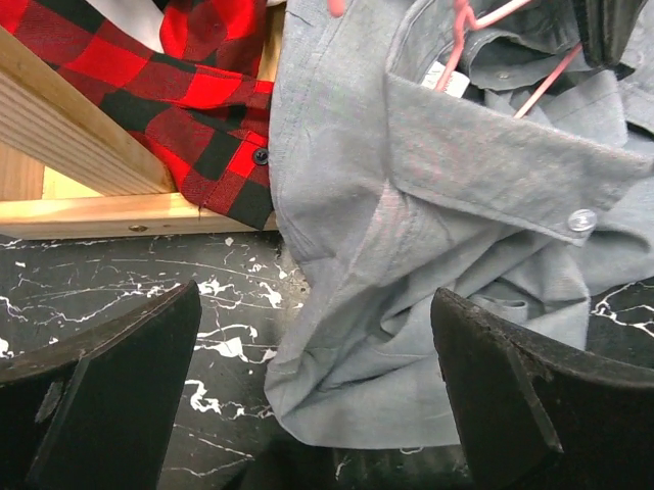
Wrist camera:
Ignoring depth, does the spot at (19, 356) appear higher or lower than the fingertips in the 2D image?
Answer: lower
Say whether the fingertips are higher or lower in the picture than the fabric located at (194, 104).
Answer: lower
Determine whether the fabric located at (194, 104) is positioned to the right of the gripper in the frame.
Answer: no
